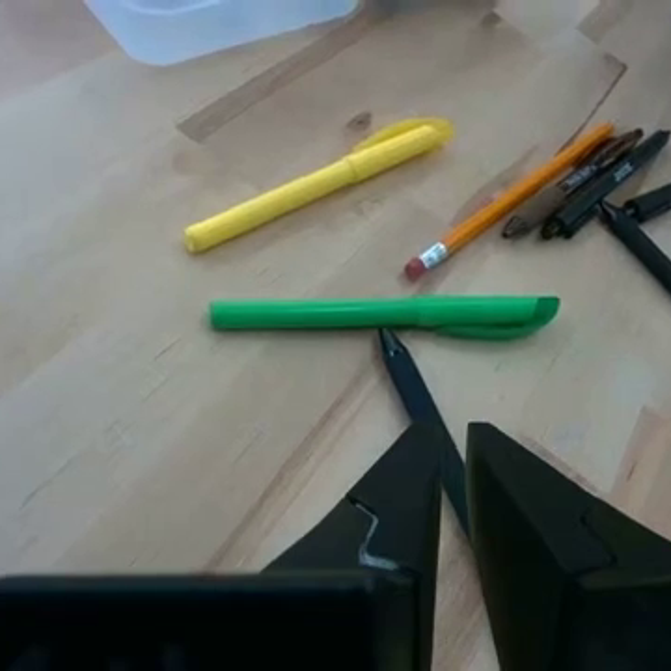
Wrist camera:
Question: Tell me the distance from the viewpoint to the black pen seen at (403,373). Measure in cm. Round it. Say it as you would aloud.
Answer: Twenty-one centimetres.

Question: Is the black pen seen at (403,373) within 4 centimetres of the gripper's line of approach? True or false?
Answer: True.

